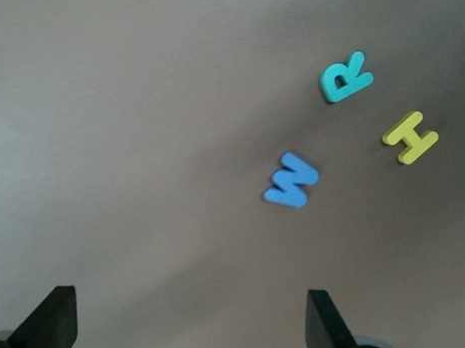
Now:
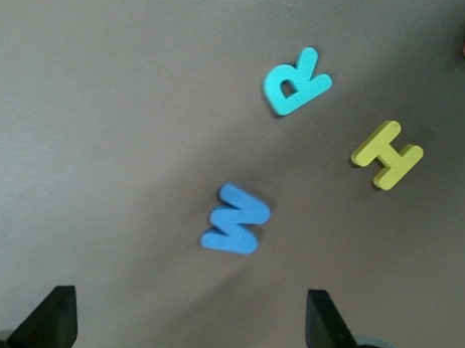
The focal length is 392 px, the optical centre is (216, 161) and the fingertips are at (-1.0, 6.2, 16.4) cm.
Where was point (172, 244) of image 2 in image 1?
[241, 197]
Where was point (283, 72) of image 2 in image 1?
[337, 69]
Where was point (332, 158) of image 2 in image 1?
[368, 137]
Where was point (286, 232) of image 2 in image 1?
[329, 193]
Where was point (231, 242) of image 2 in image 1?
[287, 197]
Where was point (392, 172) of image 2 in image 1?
[413, 151]
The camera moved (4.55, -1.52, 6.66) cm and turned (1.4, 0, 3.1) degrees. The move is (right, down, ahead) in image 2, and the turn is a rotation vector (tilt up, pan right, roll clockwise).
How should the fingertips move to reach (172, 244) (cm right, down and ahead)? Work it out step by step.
In image 1: (241, 197)
Lens distortion: small
Corrected for the turn = (241, 197) rotated by (-1.4, 0, -3.1) degrees = (243, 205)
Disparity in x = 243 - 172 = 71 px
Pixels from centre = 243 - 216 = 27 px
Depth = (focal length * move right - pixels from centre * move ahead) / disparity = (392 * 4.55 - 27 * 6.66) / 71 = (1783.6 - 179.82) / 71 = 1603.78 / 71 = 22.6 cm
Right of the camera = (x - centre x) * depth / focal length = (172 - 216) * 22.6 / 392 = -2.5 cm
Down from the camera = (y - centre y) * depth / focal length = (244 - 161) * 22.6 / 392 = 4.8 cm
From the fingertips = (right, down, depth) - fingertips = (-2.5, 4.8, 22.6) - (-1.0, 6.2, 16.4) = (-1.5, -1.4, 6.2) cm
Would the fingertips close on that exact spot? no
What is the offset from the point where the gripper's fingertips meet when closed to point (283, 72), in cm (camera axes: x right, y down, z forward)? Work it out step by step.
In image 1: (337, 69)
Lens distortion: small
Corrected for the turn = (337, 69) rotated by (-1.4, 0, -3.1) degrees = (331, 73)
Disparity in x = 331 - 283 = 48 px
Pixels from centre = 331 - 216 = 115 px
Depth = (focal length * move right - pixels from centre * move ahead) / disparity = (392 * 4.55 - 115 * 6.66) / 48 = (1783.6 - 765.9) / 48 = 1017.7 / 48 = 21.2 cm
Right of the camera = (x - centre x) * depth / focal length = (283 - 216) * 21.2 / 392 = 3.6 cm
Down from the camera = (y - centre y) * depth / focal length = (72 - 161) * 21.2 / 392 = -4.8 cm
From the fingertips = (right, down, depth) - fingertips = (3.6, -4.8, 21.2) - (-1.0, 6.2, 16.4) = (4.6, -11.0, 4.8) cm
Would the fingertips close on that exact spot? no
